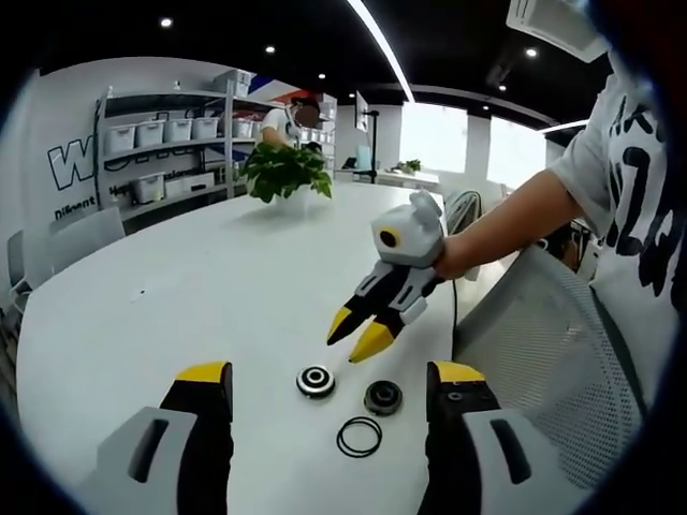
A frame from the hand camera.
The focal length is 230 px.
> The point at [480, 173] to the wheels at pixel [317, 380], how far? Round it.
5.8 m
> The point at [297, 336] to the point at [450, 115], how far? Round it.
5.9 m
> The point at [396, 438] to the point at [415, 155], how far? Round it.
5.7 m
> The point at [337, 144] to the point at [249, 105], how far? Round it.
3.2 m
